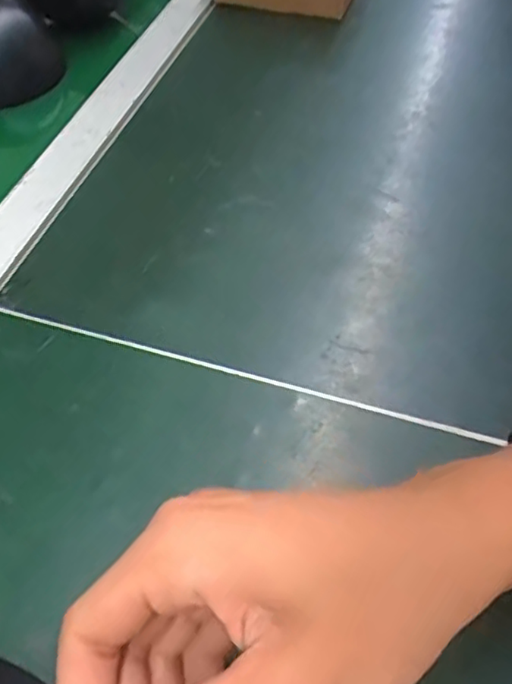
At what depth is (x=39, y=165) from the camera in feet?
1.526

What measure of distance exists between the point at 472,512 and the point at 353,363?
0.162 metres

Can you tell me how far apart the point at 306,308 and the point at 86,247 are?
0.156 m

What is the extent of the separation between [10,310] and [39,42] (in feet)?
0.959

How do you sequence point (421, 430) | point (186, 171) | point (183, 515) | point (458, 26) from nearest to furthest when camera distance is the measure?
1. point (183, 515)
2. point (421, 430)
3. point (186, 171)
4. point (458, 26)

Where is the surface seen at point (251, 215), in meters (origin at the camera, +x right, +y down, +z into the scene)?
(-0.003, -0.089, 0.429)

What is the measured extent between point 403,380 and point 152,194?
22.7 centimetres

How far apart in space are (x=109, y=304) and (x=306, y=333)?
125mm

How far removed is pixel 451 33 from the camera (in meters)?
1.169

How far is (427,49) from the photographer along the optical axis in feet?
4.208

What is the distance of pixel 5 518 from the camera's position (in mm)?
293

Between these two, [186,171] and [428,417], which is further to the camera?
[186,171]

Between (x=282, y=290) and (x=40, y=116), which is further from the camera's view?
(x=40, y=116)

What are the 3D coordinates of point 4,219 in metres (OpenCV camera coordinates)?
(-0.176, -0.086, 0.422)

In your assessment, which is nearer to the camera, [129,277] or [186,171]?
[129,277]

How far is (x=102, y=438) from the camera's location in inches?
12.54

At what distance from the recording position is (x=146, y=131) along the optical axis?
479 mm

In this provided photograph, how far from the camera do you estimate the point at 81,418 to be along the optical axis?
1.068 ft

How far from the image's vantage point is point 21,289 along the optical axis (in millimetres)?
387

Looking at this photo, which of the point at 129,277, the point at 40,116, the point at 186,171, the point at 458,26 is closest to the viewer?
the point at 129,277

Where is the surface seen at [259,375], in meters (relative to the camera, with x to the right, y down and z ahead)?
(0.002, 0.019, 0.350)

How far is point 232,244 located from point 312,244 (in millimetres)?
55

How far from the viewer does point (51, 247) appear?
41.0cm
